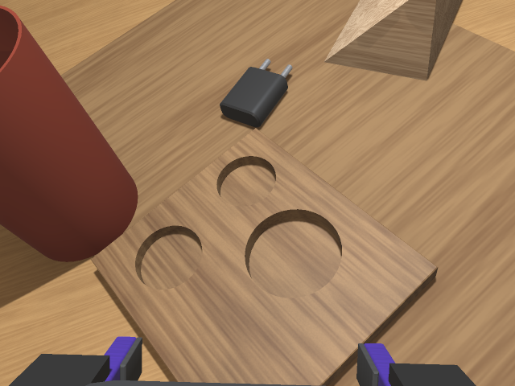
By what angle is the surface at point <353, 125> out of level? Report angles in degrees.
approximately 0°
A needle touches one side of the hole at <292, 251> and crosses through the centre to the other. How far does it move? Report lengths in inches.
approximately 2.1 inches
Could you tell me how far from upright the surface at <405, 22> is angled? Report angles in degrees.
approximately 0°
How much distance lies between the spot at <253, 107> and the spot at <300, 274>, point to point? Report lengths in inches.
approximately 4.8 inches
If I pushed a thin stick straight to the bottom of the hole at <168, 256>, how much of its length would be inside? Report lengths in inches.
approximately 0.3 inches
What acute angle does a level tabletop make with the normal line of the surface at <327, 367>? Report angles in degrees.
approximately 90°
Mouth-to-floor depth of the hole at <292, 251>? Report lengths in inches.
approximately 0.4 inches
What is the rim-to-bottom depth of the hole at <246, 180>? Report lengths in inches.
approximately 0.3 inches
